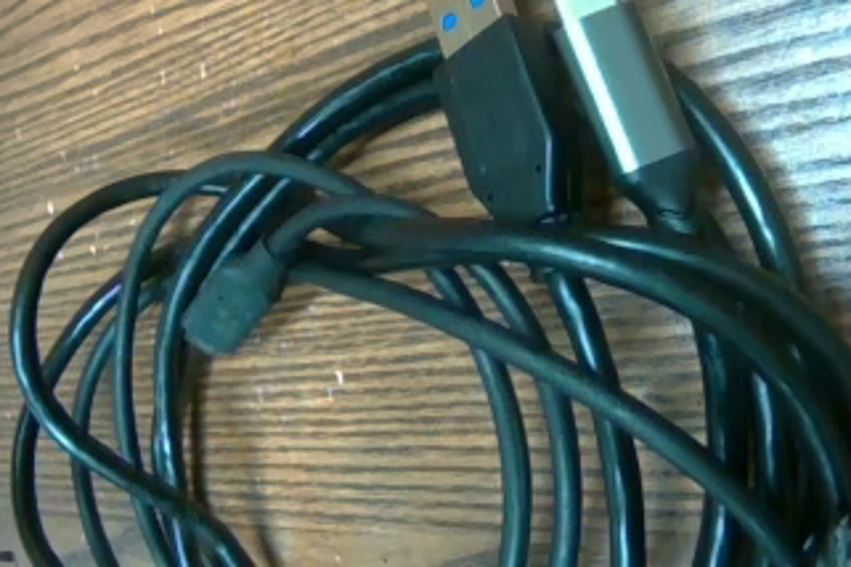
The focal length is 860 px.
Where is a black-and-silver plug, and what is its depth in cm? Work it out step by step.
Position in the image: (634, 115)
Endpoints: (586, 114), (667, 80)
Span in the image = sqrt((667 - 586)^2 + (114 - 80)^2) = 88 px
Real span: about 1.1 cm
Depth = focal length * real span / span in the image = 860 * 1.1 / 88 = 10.8 cm
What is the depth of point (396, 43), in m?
0.15
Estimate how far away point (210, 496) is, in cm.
18.6
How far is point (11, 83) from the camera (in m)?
0.22
